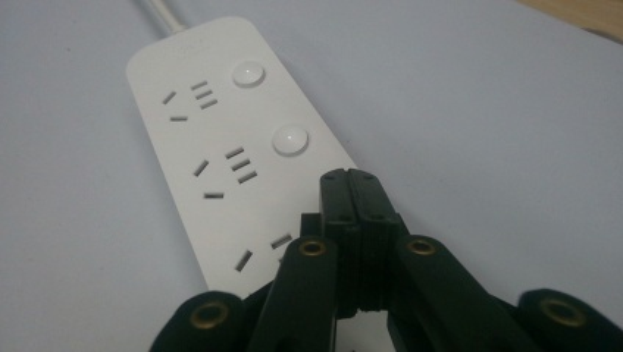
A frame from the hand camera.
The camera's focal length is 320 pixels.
Can you estimate how wide the round switch button at (250,74) actually is? 1.4 cm
